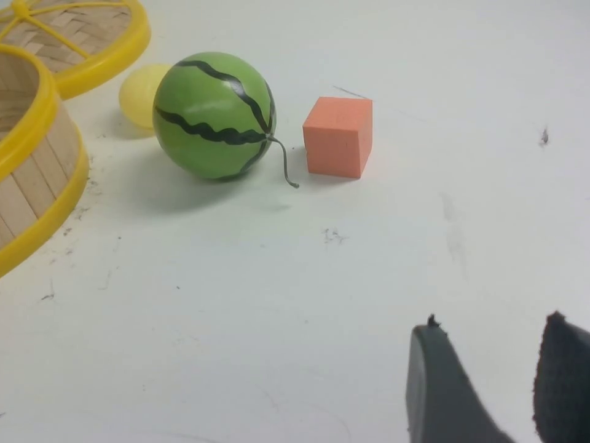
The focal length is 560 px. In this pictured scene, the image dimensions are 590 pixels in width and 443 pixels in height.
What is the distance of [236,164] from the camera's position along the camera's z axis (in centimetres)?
34.1

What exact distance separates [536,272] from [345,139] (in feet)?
0.419

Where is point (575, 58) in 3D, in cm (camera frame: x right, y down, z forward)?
(20.3, -11.8, 41.7)

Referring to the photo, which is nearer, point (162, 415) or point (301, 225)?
point (162, 415)

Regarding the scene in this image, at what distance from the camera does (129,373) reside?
26.3 cm

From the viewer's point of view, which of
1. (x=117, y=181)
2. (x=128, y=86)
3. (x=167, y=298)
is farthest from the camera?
(x=128, y=86)

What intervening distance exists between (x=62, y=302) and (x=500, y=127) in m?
0.290

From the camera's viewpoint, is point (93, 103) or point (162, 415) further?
point (93, 103)

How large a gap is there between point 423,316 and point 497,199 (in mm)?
94

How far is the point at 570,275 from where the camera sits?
10.83 inches

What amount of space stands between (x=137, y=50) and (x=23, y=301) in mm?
295

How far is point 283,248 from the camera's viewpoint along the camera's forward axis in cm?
31.3

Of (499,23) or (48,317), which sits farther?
(499,23)

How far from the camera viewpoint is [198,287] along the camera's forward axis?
11.77 inches

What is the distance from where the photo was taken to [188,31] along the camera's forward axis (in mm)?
554

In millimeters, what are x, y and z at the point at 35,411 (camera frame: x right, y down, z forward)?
(-121, 88, 255)

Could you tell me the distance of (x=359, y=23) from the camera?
51.2cm

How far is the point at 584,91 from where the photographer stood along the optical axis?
0.385 m

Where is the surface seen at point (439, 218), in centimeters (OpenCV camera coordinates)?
(8.1, -0.2, 31.5)

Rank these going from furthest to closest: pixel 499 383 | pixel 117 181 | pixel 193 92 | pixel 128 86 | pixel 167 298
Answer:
pixel 128 86 > pixel 117 181 > pixel 193 92 > pixel 167 298 > pixel 499 383

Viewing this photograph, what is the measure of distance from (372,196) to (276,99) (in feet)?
0.460

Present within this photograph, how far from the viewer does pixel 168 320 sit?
11.19 inches

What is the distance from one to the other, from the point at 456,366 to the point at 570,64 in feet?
1.260
